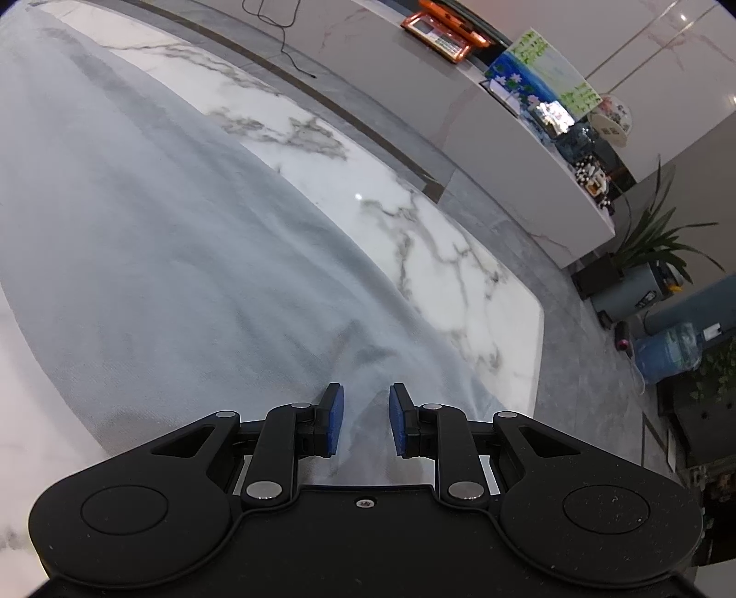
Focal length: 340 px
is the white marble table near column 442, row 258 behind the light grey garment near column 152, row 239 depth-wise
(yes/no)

Yes.

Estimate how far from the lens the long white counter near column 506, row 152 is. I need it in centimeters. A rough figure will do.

Somewhere near 103 cm.

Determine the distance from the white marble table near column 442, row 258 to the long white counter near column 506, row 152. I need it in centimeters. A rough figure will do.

Best guess: 101 cm.

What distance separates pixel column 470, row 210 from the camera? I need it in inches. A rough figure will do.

Looks like 43 in.

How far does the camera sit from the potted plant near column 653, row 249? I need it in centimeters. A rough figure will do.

Depth: 103 cm.

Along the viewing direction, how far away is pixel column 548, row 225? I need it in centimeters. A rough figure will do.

It's 116 cm away.

